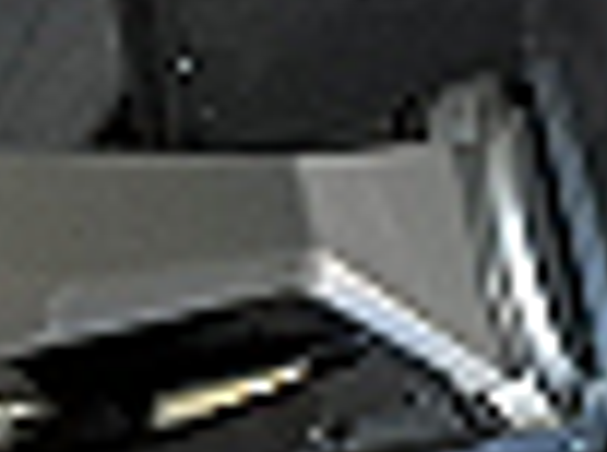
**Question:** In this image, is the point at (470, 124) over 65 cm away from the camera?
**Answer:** no

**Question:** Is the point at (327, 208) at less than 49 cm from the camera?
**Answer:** yes

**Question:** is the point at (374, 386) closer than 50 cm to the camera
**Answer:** yes

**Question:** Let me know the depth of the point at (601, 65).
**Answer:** about 39.7 cm

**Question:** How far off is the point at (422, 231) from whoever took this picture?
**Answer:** about 28.6 cm

